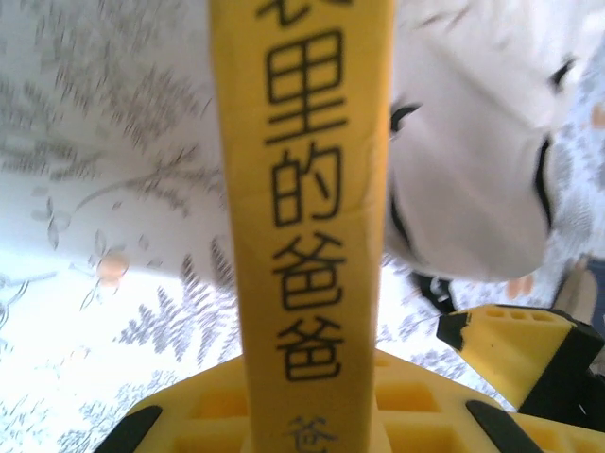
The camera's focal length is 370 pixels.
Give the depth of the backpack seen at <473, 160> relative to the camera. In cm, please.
approximately 31.5 cm
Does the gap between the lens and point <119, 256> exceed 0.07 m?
yes
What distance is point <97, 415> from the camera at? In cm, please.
approximately 17.9 cm
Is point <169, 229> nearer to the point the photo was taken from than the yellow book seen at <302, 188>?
no
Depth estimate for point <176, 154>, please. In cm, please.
approximately 18.7 cm
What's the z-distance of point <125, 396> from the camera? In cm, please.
approximately 18.6 cm
